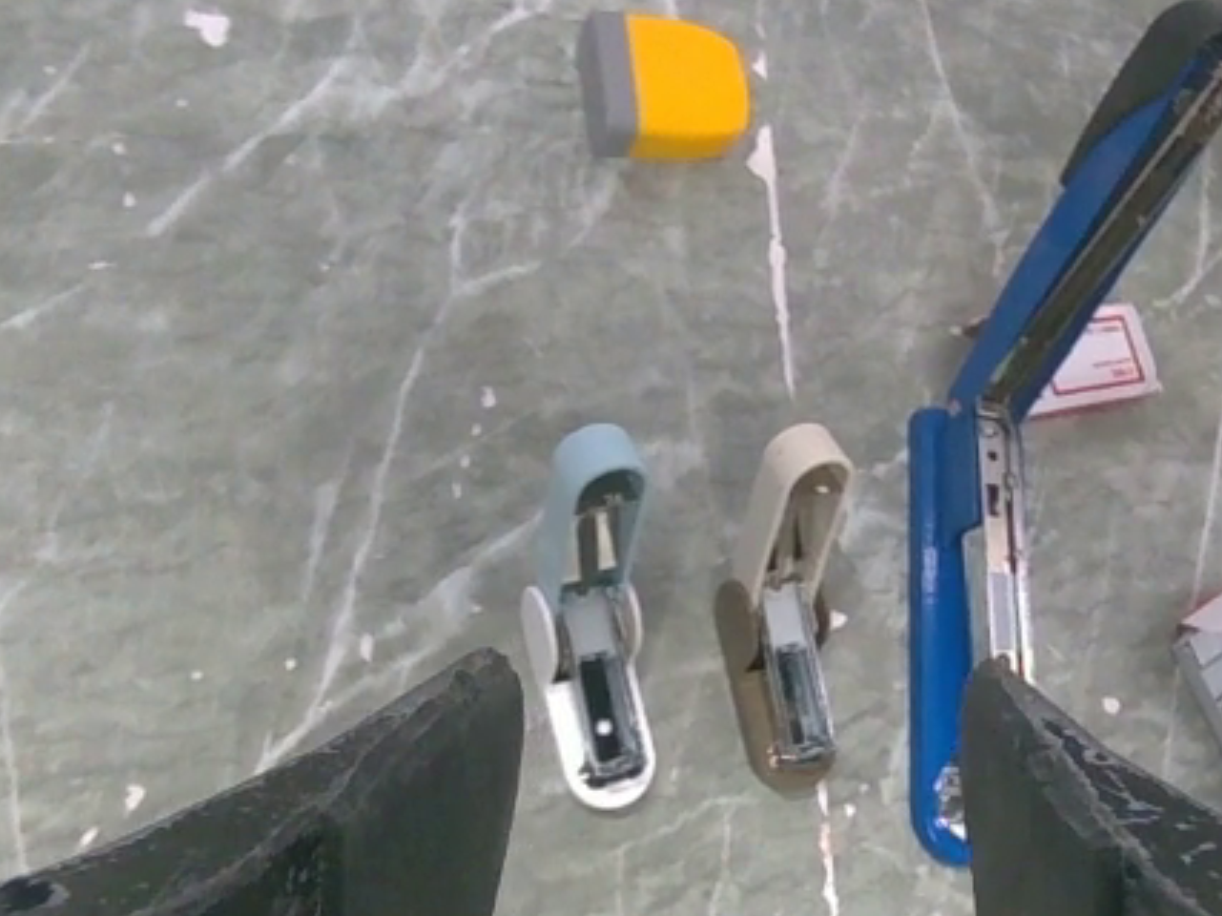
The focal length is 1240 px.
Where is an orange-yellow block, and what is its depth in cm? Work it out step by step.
Location: (659, 64)
Edge pixels: (582, 85), (745, 85)
Apparent size = 745 − 582 = 163 px
True size ≈ 5.4 cm
Distance = focal length × true size / apparent size = 1240 × 5.4 / 163 = 41.1 cm
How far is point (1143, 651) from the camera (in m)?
0.453
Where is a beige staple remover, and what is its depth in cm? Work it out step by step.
Location: (768, 602)
Edge pixels: (716, 602), (827, 609)
Apparent size = √((827 − 716)² + (609 − 602)²) = 111 px
True size ≈ 3.4 cm
Distance = focal length × true size / apparent size = 1240 × 3.4 / 111 = 38.0 cm
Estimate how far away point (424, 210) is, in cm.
37.6
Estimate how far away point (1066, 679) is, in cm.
43.5
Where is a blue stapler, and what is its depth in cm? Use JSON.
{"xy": [1189, 72], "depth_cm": 32.7}
